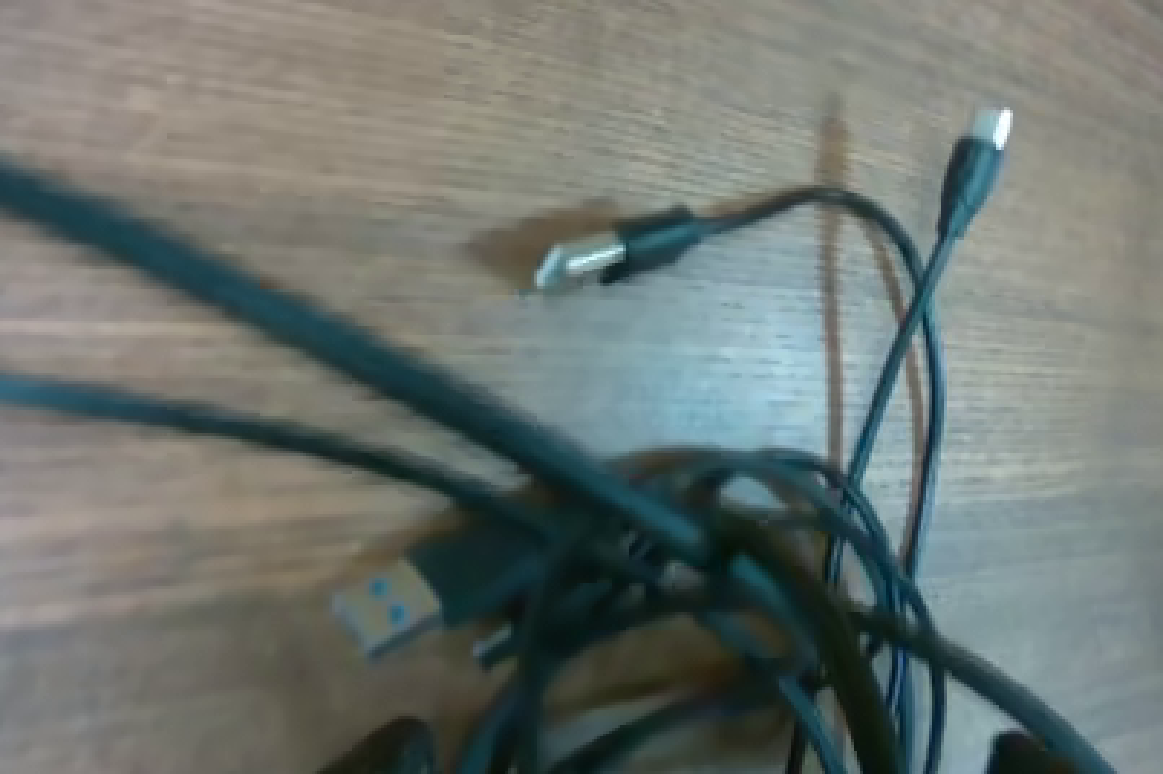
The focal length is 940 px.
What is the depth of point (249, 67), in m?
0.13
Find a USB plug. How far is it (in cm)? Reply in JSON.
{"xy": [388, 607], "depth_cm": 15.4}
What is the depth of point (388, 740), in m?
0.09
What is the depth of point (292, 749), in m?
0.15
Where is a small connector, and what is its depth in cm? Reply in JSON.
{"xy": [982, 134], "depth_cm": 24.1}
